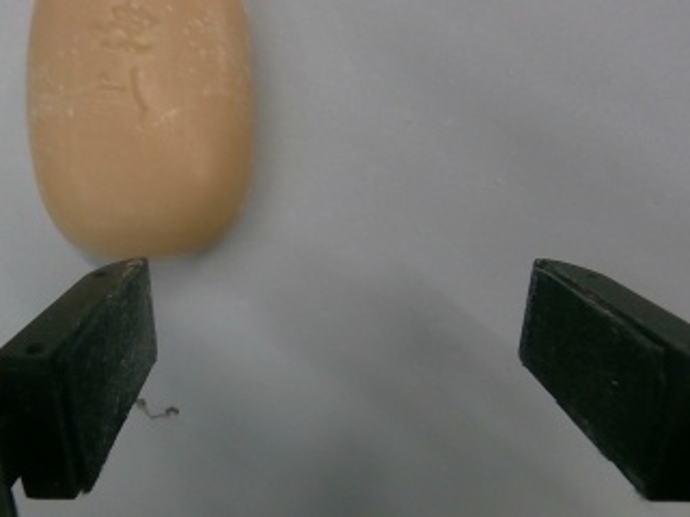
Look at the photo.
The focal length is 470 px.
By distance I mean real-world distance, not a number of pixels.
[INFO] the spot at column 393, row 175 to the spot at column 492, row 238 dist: 3.3 cm
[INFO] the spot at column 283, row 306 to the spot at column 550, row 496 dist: 8.8 cm
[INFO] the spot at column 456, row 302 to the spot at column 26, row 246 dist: 12.2 cm
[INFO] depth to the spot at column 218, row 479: 12.4 cm
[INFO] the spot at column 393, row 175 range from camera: 13.5 cm
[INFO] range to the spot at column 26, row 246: 12.6 cm
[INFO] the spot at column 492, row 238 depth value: 13.5 cm
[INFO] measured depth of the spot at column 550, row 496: 13.0 cm
